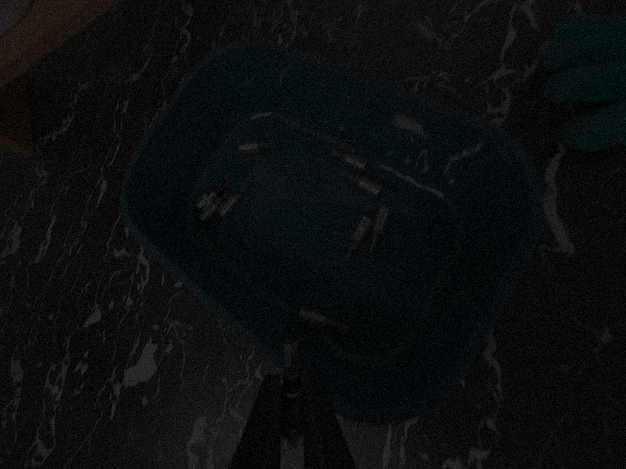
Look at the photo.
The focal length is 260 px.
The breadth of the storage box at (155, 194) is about 16.7 cm.
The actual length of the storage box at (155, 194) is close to 24.8 cm.
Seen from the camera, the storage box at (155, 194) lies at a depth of 21.8 cm.
